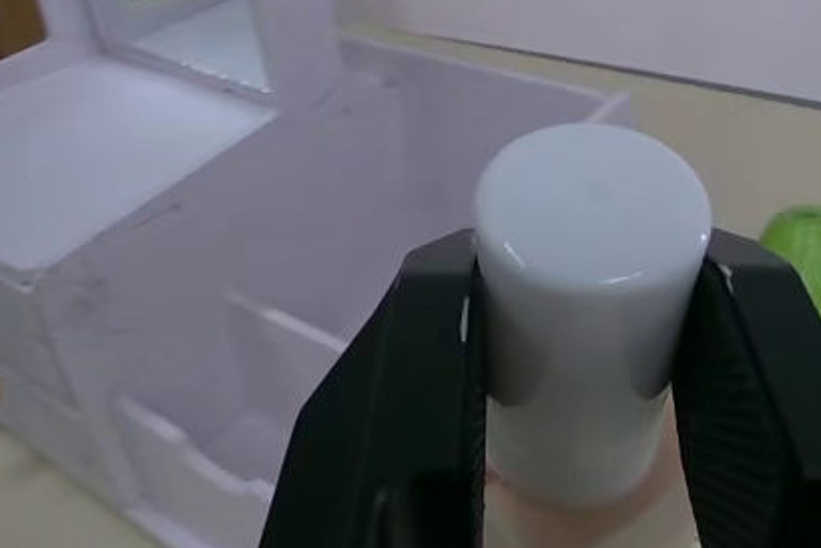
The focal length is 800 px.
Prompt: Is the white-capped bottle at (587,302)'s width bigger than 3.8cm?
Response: No.

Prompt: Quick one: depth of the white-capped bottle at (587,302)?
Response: 76mm.

